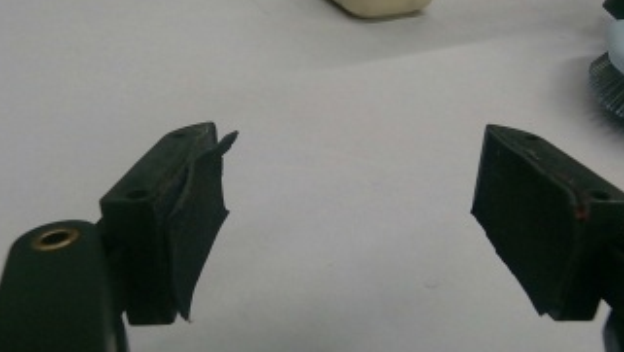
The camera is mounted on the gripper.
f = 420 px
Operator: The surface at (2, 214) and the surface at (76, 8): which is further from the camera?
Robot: the surface at (76, 8)
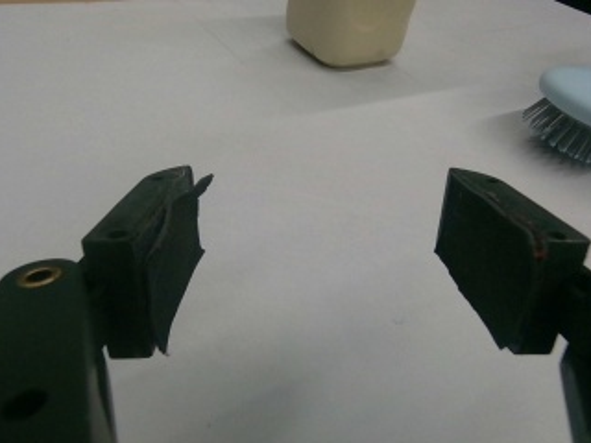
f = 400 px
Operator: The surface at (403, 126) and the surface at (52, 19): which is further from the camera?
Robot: the surface at (52, 19)
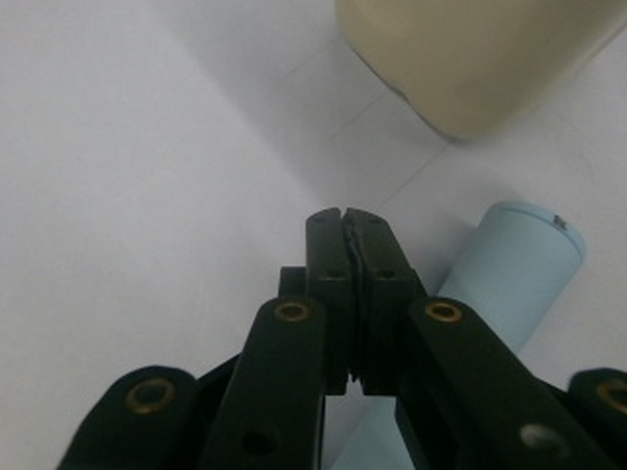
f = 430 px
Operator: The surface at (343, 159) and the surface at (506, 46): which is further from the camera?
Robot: the surface at (343, 159)
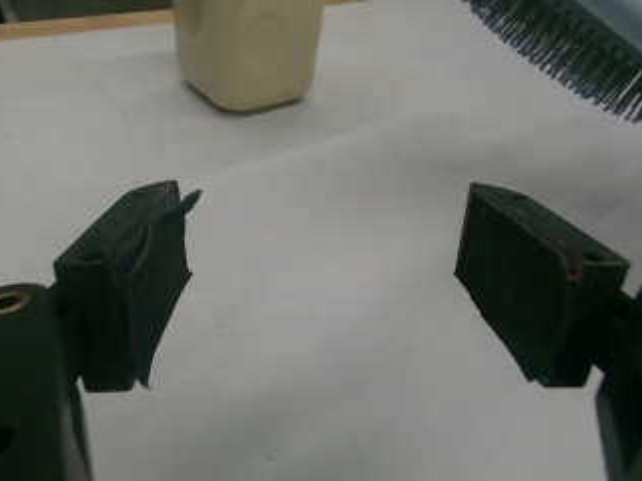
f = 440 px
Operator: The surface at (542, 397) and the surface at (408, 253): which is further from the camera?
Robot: the surface at (408, 253)
